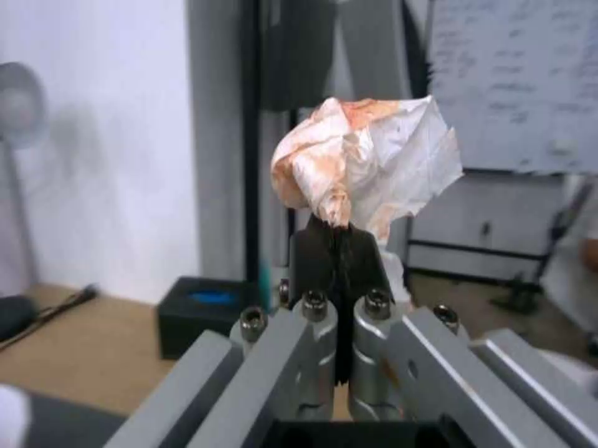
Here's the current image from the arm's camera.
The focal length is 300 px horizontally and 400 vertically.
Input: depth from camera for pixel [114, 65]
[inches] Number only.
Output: 27.8
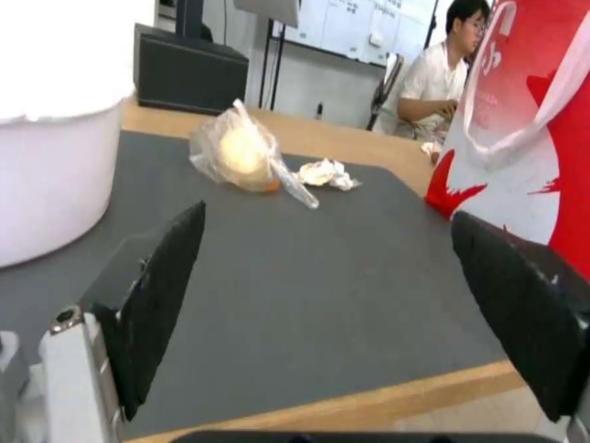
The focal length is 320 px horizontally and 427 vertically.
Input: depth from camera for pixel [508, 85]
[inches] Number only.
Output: 15.3
